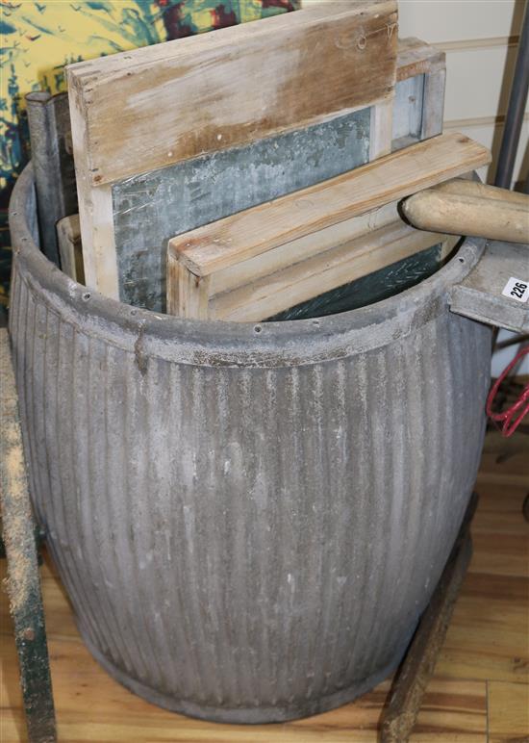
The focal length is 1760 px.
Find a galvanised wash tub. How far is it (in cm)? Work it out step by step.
Position in the image: (244, 484)
Edge pixels: (21, 403), (444, 553)
Size in pixels = sqrt((444 - 21)^2 + (553 - 403)^2) = 449 px
Physical size ≈ 44.5 cm
Distance from the camera = focal length * physical size / size in pixels = 1760 * 44.5 / 449 = 174.4 cm
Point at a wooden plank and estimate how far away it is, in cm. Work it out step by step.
Position in the image: (328, 203)
Edge pixels: (178, 258), (481, 145)
Size in pixels = sqrt((481 - 178)^2 + (258 - 145)^2) = 323 px
Physical size ≈ 32.4 cm
Distance from the camera = focal length * physical size / size in pixels = 1760 * 32.4 / 323 = 176.5 cm
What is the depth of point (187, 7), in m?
2.025
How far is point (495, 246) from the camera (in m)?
1.809
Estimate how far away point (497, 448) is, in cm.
227.7
